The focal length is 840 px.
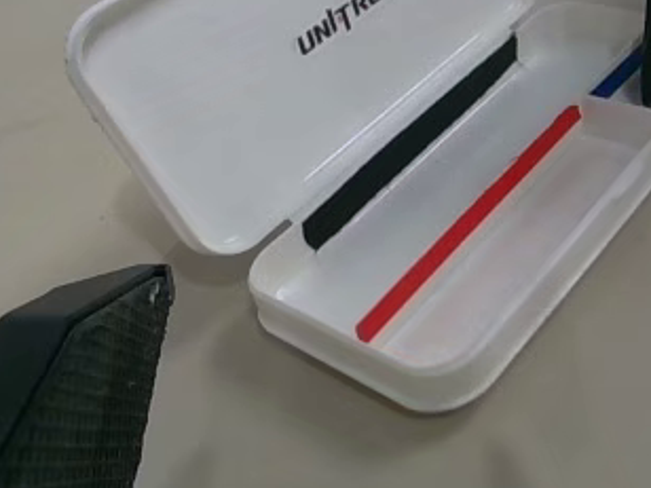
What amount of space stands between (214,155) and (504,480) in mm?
133

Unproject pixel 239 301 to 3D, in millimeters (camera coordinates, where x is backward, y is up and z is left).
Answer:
(-287, -19, 29)

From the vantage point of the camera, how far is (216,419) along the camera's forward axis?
0.817ft

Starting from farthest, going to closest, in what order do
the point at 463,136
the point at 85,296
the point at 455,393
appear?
the point at 463,136
the point at 455,393
the point at 85,296

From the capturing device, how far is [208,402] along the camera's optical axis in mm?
255

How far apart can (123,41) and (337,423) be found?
0.406 feet

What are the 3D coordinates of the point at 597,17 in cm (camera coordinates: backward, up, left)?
(-33.7, 9.4, -11.3)

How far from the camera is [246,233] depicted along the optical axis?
0.28 meters

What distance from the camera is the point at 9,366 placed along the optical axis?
0.07m

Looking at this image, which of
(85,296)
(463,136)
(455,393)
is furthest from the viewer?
(463,136)

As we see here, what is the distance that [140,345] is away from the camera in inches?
3.68

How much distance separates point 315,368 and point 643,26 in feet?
0.61

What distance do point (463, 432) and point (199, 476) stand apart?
0.07 meters

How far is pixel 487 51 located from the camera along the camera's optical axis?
0.33 metres

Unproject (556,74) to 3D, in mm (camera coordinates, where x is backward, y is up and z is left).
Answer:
(-336, 70, -95)

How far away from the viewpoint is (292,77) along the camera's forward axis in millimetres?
279

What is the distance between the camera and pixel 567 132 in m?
0.30

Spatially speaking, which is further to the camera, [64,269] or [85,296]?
[64,269]

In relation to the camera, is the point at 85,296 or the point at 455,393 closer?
the point at 85,296

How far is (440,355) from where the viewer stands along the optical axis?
24.0 cm

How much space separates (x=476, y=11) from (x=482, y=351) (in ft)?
0.54

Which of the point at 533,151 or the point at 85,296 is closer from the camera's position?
the point at 85,296

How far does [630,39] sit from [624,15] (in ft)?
0.04
